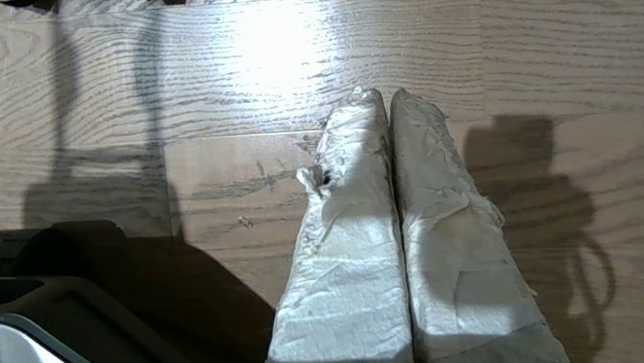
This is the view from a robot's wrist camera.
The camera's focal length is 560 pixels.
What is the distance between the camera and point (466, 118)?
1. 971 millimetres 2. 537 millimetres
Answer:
2.
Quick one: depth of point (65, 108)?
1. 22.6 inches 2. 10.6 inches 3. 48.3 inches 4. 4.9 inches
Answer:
1.
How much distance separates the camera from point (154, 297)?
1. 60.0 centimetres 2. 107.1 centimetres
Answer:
1.
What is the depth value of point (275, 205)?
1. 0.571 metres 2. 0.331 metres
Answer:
1.
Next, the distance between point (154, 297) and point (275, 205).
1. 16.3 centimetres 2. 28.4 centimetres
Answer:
1.
